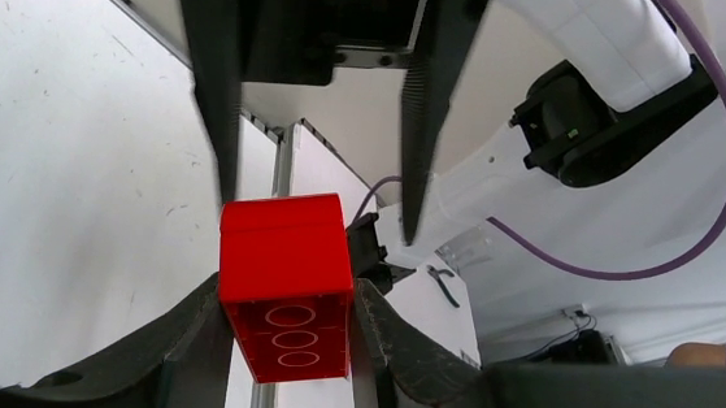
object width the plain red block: 3.1 cm
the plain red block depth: 12.0 cm
